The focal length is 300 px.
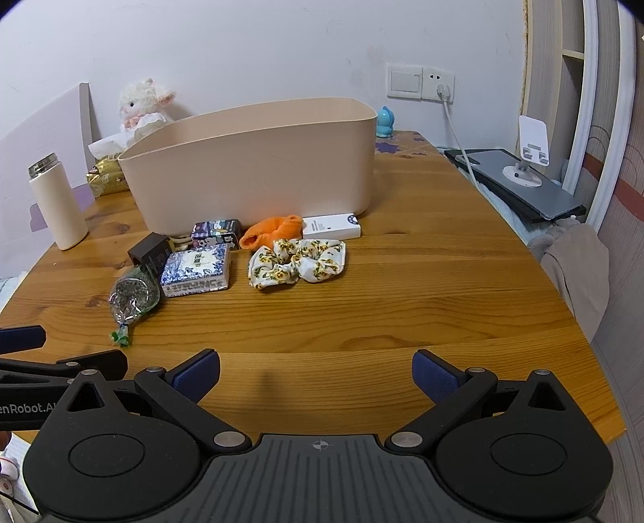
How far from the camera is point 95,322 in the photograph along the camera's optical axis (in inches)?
9.30

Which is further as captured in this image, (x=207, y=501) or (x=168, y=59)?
(x=168, y=59)

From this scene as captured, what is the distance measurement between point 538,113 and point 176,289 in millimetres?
929

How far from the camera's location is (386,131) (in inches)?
23.44

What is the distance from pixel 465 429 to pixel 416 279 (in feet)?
0.697

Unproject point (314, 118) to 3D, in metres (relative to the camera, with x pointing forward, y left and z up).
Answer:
(0.410, 0.012, 0.250)

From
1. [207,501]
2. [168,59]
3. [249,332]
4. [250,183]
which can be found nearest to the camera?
[207,501]

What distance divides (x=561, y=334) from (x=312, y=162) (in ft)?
0.920

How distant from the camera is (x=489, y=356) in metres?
0.194

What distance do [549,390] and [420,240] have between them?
0.249m

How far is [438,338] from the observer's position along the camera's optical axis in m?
0.211

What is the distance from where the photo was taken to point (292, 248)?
10.45 inches

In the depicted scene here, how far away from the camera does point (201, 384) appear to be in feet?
0.352

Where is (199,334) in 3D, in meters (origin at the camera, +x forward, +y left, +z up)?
(0.225, 0.099, -0.043)

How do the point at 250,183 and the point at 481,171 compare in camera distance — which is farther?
the point at 481,171

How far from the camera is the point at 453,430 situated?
58 millimetres

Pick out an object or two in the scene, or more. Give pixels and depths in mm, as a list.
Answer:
- floral scrunchie (298, 261): 253 mm
- orange cloth (274, 231): 292 mm
- white flat box (332, 227): 301 mm

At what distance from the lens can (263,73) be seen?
56.1 centimetres
